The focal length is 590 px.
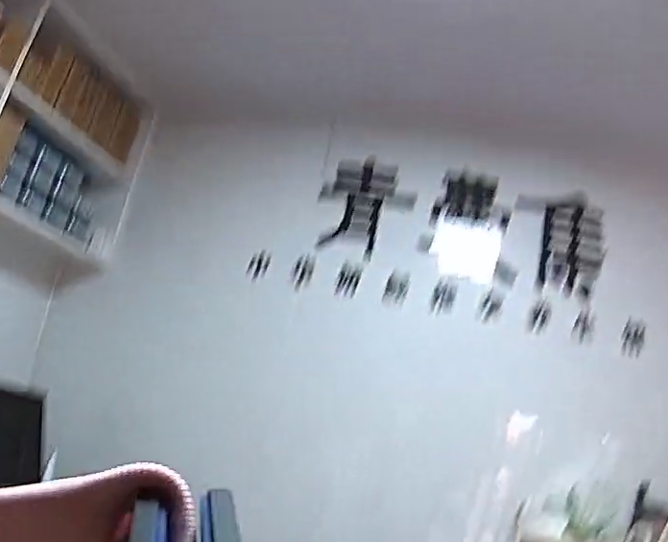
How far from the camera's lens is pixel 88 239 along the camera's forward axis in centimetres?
172.8

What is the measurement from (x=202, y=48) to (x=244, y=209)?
49.0 cm

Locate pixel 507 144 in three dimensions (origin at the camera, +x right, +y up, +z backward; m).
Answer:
(0.508, 0.367, -1.623)

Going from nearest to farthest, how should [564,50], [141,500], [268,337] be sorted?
1. [141,500]
2. [564,50]
3. [268,337]

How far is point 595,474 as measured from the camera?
50.81 inches

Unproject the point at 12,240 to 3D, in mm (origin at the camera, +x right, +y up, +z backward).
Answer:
(-935, 113, -1556)

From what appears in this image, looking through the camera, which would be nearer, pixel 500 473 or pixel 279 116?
pixel 500 473

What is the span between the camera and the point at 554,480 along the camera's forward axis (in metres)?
1.305

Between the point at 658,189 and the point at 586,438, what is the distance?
71.8 cm

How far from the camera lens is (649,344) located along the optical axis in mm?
1366

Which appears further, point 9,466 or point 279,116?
point 279,116

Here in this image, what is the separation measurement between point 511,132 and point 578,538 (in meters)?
1.082

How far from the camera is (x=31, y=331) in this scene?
66.34 inches

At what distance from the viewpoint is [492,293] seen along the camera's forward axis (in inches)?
58.83

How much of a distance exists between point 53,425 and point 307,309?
862mm

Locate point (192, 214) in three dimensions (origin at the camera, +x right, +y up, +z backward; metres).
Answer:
(-0.426, 0.177, -1.761)

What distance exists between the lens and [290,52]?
59.94 inches

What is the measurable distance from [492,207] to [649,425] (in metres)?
0.698

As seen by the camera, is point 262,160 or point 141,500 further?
point 262,160

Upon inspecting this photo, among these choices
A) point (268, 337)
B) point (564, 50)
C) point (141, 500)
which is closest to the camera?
point (141, 500)

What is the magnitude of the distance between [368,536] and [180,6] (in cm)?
140.9

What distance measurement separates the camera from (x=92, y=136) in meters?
1.634

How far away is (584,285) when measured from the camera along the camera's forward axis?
1.452m
